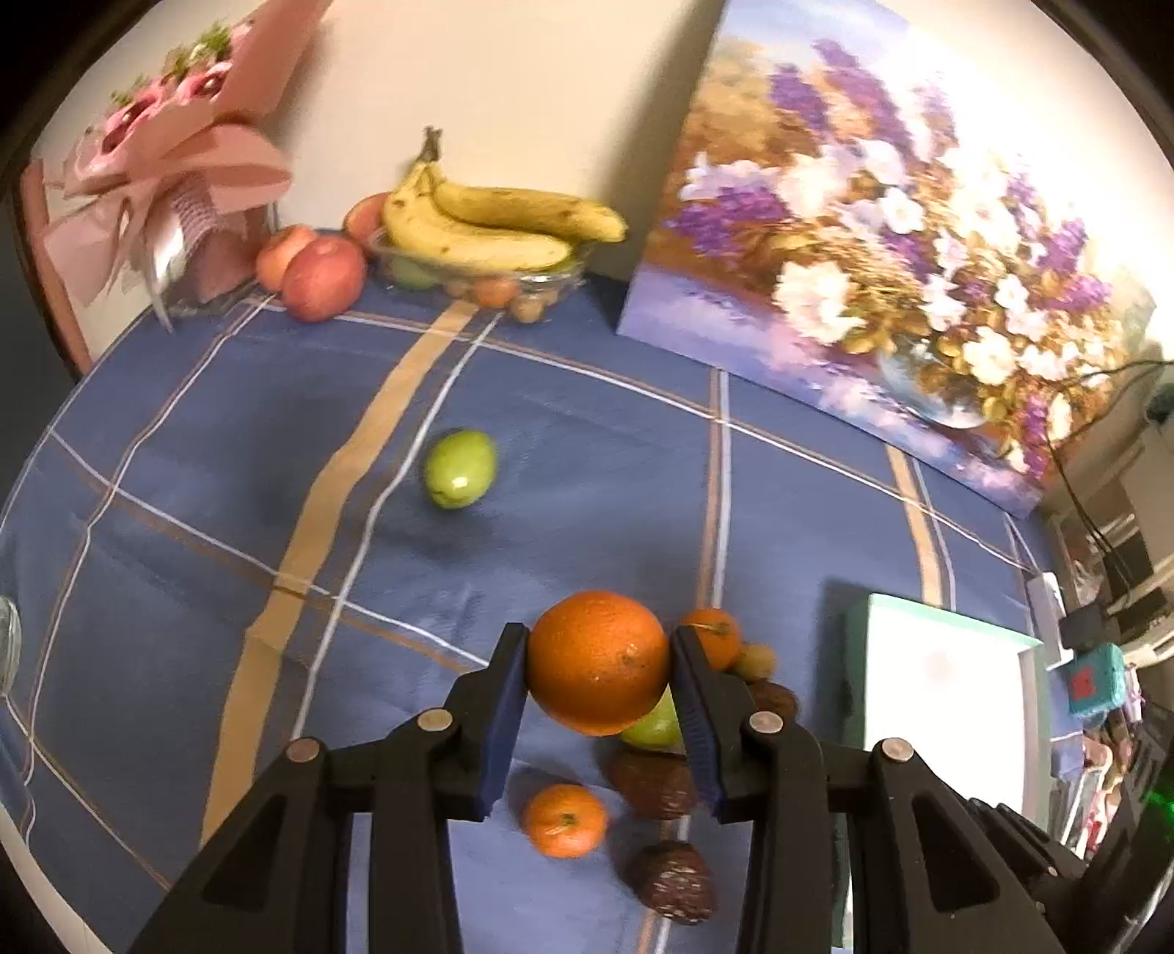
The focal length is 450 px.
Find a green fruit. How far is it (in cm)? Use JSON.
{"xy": [462, 461], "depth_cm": 23.4}
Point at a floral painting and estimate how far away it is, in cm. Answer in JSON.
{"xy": [850, 243], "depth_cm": 26.8}
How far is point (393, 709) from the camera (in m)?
0.19
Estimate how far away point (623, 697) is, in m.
0.10
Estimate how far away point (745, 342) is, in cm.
35.0
